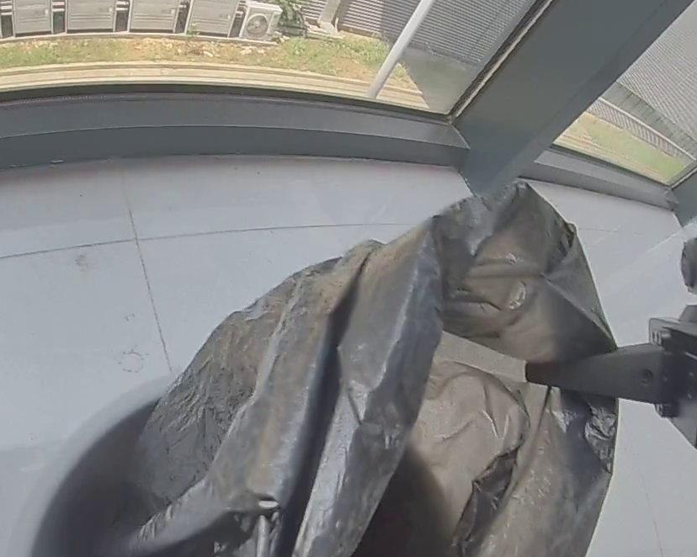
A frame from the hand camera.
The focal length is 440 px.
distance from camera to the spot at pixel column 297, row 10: 56.8 cm.
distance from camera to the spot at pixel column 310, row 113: 68.0 cm.
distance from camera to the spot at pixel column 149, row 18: 47.8 cm.
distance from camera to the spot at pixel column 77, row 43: 44.9 cm.
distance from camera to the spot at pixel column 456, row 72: 79.8 cm.
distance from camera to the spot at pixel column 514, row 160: 81.3 cm.
